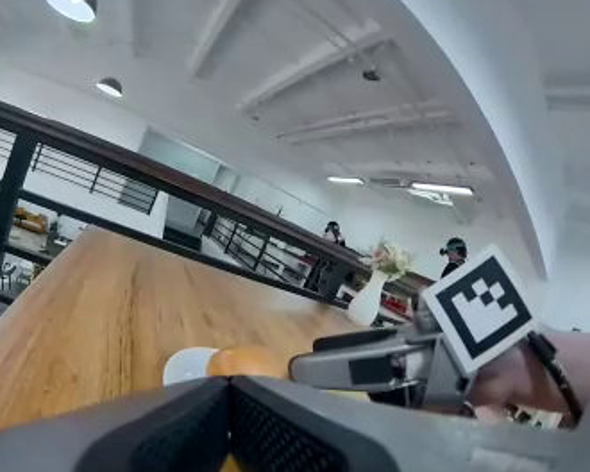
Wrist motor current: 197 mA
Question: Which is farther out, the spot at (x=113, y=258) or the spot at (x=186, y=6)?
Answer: spot at (x=186, y=6)

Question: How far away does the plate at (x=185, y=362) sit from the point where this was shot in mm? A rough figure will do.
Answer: 265

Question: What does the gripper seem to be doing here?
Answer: It seems to be reaching for or handling a rounded orange-brown item by a white dish.

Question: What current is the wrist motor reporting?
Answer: The wrist motor is reporting a current of 197 mA.

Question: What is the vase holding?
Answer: The white vase has flowers in it.

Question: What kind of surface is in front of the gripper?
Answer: A wooden tabletop

